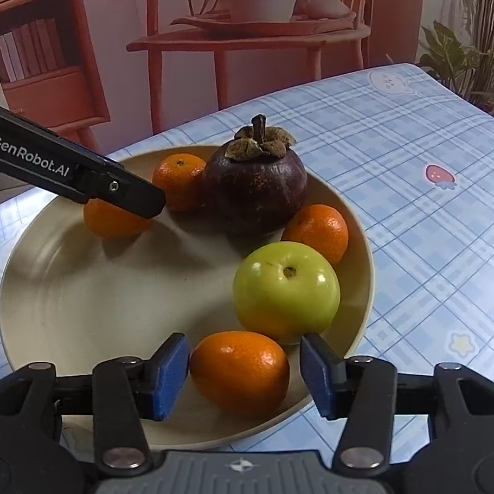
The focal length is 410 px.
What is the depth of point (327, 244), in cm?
19.0
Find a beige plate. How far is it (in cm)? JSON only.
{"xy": [61, 296], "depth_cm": 20.4}
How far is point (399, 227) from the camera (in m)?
0.24
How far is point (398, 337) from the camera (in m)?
0.19
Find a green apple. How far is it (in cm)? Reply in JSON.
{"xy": [286, 292], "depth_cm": 15.7}
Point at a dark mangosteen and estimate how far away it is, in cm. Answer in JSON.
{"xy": [256, 185], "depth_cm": 20.0}
